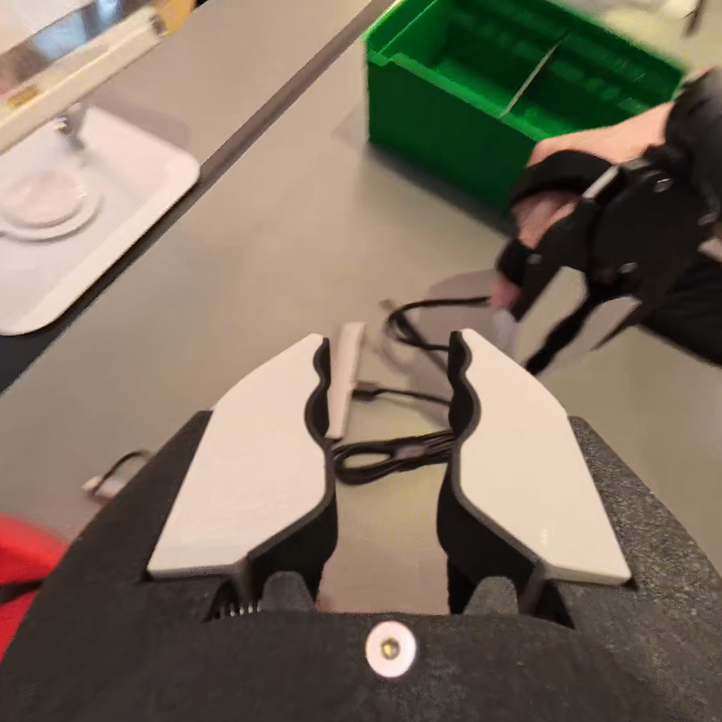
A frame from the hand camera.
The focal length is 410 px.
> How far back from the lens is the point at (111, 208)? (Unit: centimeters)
40 centimeters
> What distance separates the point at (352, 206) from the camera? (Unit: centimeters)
42 centimeters
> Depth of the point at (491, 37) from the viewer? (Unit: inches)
19 inches
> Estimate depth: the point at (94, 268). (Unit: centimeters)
37 centimeters
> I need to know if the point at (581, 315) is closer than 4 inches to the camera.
no
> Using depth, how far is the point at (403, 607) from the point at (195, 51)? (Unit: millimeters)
612 millimeters
